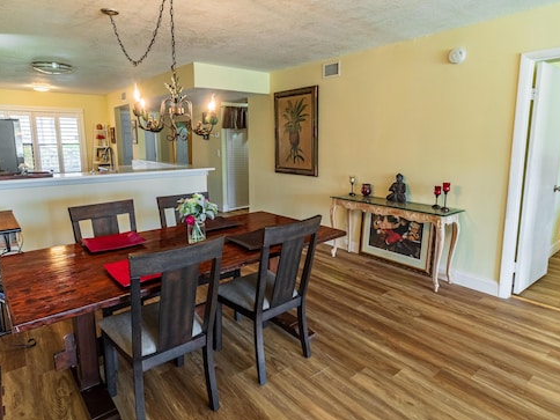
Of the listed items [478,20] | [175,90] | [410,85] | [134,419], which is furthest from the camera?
[410,85]

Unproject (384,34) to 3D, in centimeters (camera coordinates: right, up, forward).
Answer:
(99, 166, 334)

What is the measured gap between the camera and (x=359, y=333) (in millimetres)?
2645

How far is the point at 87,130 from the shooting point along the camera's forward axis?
24.9ft

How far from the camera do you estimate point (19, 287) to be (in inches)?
65.5

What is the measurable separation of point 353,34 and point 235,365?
9.83 ft

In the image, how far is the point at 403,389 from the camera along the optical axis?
2083 mm

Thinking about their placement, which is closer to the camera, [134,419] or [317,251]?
[134,419]

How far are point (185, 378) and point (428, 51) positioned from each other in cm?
347

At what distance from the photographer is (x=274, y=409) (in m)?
1.93

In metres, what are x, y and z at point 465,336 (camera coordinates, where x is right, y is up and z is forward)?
(1.34, -0.91, 2.63)

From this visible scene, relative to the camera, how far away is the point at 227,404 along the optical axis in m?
1.95

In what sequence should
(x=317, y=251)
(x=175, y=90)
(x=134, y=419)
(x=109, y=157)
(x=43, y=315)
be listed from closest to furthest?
1. (x=43, y=315)
2. (x=134, y=419)
3. (x=175, y=90)
4. (x=317, y=251)
5. (x=109, y=157)

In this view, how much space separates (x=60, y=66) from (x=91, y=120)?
11.7ft

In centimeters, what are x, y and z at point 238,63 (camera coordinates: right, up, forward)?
(-51, 184, 440)

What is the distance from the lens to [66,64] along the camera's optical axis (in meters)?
4.42

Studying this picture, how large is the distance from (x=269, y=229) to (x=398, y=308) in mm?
1724

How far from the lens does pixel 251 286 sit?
235cm

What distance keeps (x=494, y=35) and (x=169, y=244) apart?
312cm

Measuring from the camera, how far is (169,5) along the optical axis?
2.55m

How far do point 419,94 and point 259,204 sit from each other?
3.00 metres

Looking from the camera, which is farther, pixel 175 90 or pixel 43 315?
pixel 175 90

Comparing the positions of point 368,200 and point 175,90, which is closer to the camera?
point 175,90
